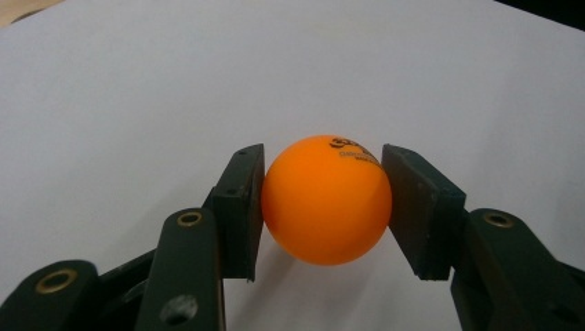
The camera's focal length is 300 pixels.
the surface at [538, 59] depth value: 22.1 cm
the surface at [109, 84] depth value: 17.1 cm
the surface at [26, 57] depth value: 17.7 cm
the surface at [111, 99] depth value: 16.6 cm
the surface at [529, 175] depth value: 16.4 cm
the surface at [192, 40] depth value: 19.9 cm
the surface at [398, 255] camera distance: 13.3 cm
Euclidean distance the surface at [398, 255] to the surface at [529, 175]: 9.6 cm
